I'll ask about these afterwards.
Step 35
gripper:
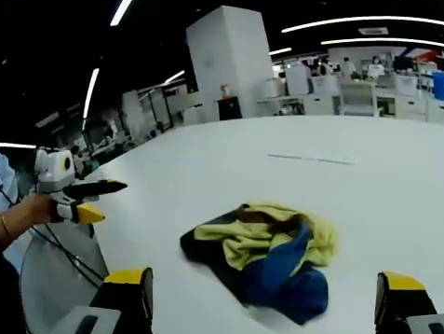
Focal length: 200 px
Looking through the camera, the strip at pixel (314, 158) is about fifty-two centimetres away.
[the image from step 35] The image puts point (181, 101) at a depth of five hundred fifty-nine centimetres.
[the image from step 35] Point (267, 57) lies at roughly three hundred twenty-two centimetres from the camera.
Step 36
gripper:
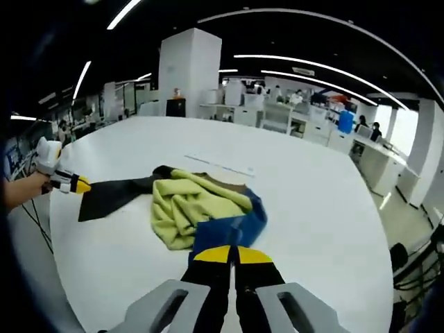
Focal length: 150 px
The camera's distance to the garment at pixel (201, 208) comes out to twenty-six centimetres.
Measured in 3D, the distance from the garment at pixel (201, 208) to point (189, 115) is two hundred eighty-seven centimetres.
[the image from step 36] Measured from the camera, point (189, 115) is two hundred sixty-nine centimetres away.
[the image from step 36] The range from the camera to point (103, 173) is forty centimetres.
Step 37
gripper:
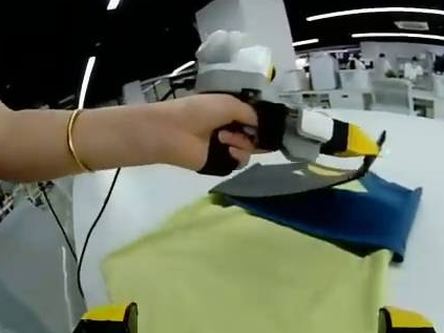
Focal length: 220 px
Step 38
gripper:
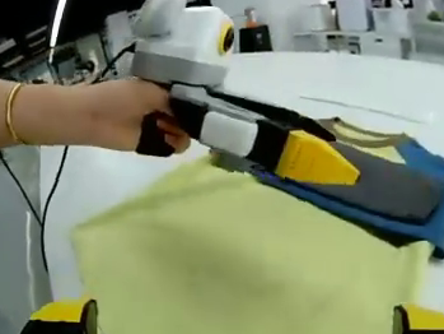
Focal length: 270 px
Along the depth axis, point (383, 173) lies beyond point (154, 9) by ten centimetres.
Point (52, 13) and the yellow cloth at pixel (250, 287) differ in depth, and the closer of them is the yellow cloth at pixel (250, 287).
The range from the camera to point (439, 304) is thirteen centimetres.
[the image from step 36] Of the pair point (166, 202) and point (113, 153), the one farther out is point (113, 153).
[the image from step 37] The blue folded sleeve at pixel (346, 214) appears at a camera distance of twenty-five centimetres.
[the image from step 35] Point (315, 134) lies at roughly seventy-two centimetres from the camera.
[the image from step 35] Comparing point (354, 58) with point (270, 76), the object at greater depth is point (354, 58).
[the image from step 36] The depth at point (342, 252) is twenty-one centimetres.
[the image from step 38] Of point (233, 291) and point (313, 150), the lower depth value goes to point (313, 150).
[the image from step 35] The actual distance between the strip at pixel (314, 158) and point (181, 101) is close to five hundred sixty-one centimetres.
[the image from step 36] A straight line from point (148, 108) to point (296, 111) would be three hundred twenty-two centimetres long.
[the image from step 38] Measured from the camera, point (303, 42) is two hundred seventy centimetres away.
